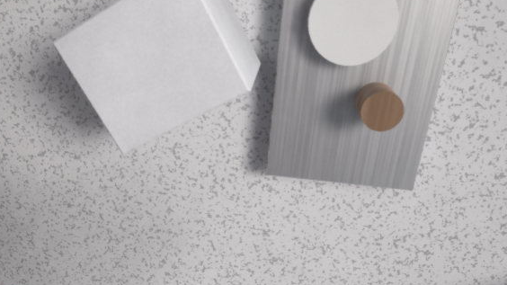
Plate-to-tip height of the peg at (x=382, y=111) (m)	0.02 metres
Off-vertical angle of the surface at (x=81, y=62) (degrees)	90 deg
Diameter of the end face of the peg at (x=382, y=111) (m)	0.02 metres
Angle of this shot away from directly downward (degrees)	20 deg
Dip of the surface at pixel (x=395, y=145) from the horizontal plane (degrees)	0 deg
